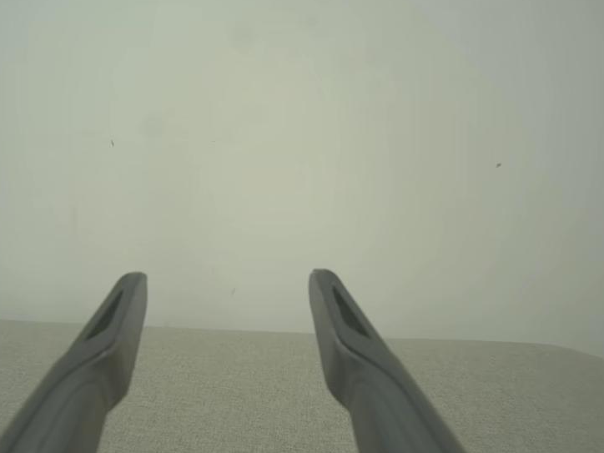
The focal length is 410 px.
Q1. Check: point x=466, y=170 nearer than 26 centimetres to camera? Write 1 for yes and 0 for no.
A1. 0

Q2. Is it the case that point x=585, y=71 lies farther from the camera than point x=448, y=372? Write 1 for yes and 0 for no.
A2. 1

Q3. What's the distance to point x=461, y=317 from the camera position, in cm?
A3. Point x=461, y=317 lies at roughly 66.0 centimetres from the camera.

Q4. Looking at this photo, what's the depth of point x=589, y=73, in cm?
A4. Along the camera's viewing axis, point x=589, y=73 is 59.3 centimetres out.

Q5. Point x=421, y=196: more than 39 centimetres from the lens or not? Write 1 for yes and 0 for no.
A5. 1

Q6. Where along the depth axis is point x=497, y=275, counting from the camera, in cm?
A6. Point x=497, y=275 lies at roughly 64.6 centimetres from the camera.

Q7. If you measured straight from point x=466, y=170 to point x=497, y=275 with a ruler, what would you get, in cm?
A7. A straight line from point x=466, y=170 to point x=497, y=275 would be 16.5 centimetres long.

